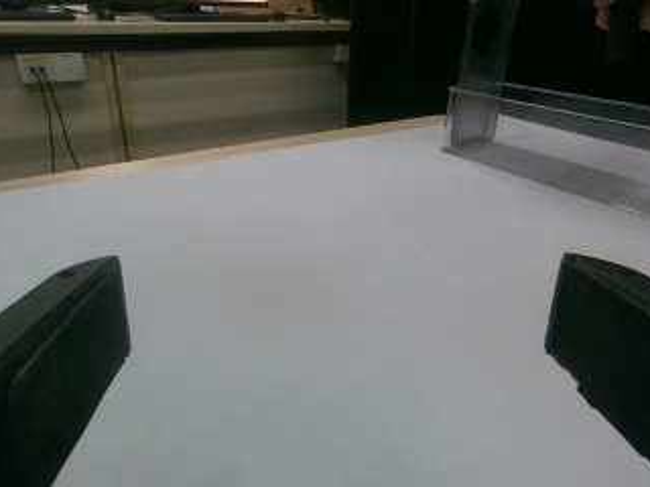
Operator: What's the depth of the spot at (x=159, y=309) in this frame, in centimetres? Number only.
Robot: 24.5
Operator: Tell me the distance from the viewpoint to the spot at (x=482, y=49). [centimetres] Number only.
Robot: 50.7
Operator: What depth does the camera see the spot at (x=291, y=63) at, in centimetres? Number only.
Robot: 175.3
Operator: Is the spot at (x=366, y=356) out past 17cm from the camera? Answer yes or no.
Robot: Yes.
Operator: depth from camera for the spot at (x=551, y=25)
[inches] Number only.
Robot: 44.0
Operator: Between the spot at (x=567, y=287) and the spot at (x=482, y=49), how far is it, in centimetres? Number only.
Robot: 48.8
